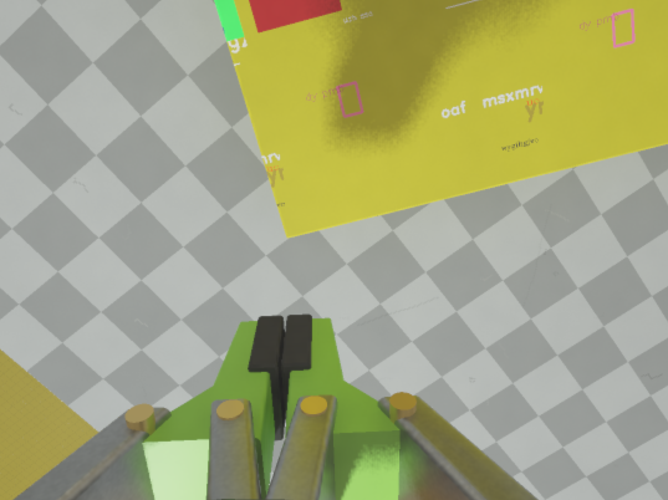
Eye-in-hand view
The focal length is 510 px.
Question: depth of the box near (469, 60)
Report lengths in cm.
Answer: 14 cm

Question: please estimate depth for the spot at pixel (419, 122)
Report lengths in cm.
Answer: 15 cm

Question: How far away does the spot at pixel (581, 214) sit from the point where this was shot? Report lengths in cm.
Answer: 20 cm

